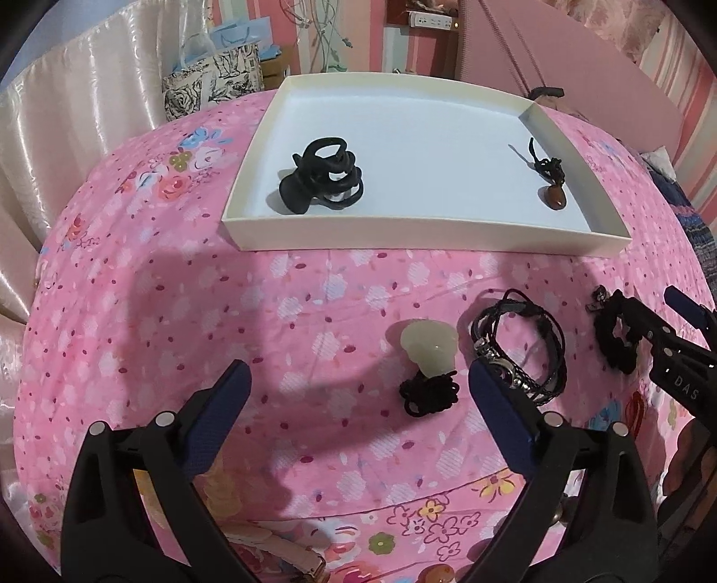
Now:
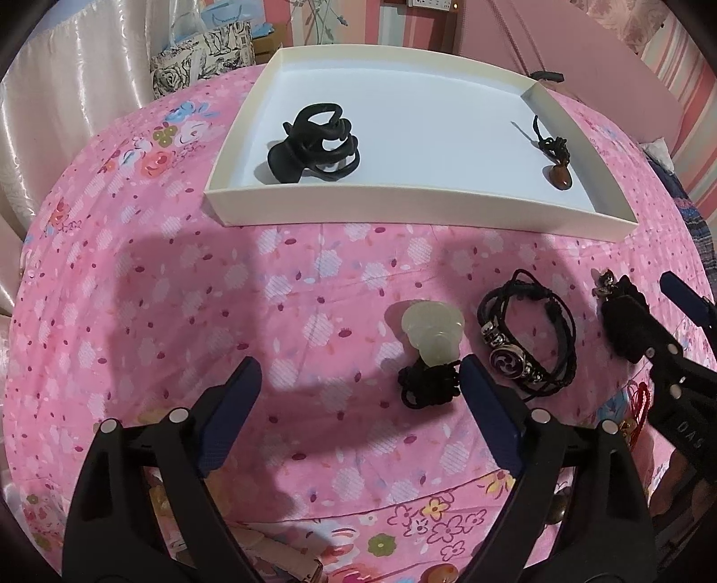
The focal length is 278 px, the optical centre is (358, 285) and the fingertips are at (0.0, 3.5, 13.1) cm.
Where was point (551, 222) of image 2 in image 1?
[545, 243]
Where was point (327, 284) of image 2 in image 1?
[334, 305]
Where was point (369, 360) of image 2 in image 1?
[371, 373]
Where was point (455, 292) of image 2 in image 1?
[451, 311]
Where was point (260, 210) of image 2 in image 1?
[273, 237]
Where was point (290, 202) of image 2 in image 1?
[301, 231]
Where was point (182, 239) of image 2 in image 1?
[200, 261]
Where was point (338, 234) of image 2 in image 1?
[344, 259]
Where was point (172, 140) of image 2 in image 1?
[188, 165]
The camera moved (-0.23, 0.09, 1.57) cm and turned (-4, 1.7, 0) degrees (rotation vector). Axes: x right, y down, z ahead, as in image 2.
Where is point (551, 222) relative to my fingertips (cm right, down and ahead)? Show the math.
Same point in image 1: (545, 243)
Lens distortion: too large to triangulate
Estimated depth ≈ 15.0 cm
Right of the camera ≈ 13.0 cm
Down from the camera ≈ -4.3 cm
From the fingertips = (right, down, depth) - fingertips = (13.0, -4.3, 15.0) - (0.0, 3.5, 13.1) = (13.0, -7.8, 1.9) cm
Would closing now pinch that exact spot? no
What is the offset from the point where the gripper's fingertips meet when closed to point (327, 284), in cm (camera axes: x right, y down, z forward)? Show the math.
Same point in image 1: (334, 305)
Lens distortion: small
With the camera's turn undone = (334, 305) rotated by (4, -1.7, 0) degrees = (326, 286)
Disparity in y = 286 - 284 = 2 px, too small to triangulate
Estimated depth ≈ 14.3 cm
Right of the camera = (x - centre x) * depth / focal length = (327 - 358) * 14.3 / 278 = -1.6 cm
Down from the camera = (y - centre y) * depth / focal length = (284 - 285) * 14.3 / 278 = -0.1 cm
From the fingertips = (right, down, depth) - fingertips = (-1.6, -0.1, 14.3) - (0.0, 3.5, 13.1) = (-1.6, -3.6, 1.2) cm
Would closing now pinch that exact spot? no
